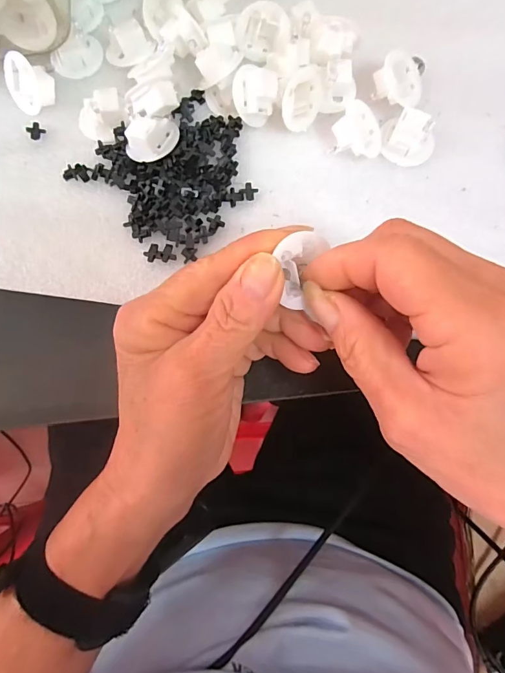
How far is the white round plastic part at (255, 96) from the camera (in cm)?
23.7
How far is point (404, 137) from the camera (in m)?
0.225
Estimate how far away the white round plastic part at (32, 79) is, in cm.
24.8
